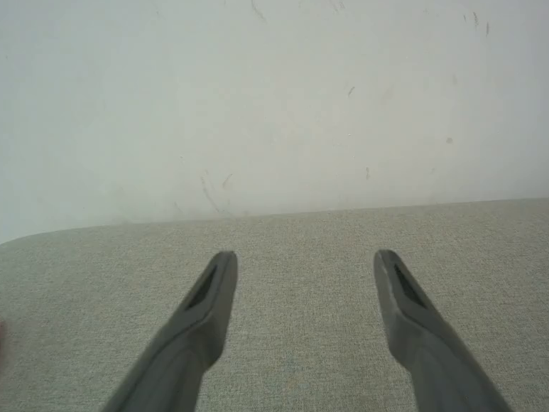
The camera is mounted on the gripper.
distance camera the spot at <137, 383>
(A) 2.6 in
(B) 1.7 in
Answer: A
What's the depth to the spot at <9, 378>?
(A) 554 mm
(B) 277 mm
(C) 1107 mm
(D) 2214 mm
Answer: B
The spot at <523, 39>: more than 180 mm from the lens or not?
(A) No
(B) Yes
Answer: B
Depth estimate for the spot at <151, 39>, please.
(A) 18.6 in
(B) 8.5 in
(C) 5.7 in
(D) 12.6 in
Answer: A
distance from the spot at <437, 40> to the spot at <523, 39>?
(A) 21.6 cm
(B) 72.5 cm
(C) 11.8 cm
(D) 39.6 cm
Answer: C
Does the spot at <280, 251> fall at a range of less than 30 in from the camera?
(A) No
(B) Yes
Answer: B
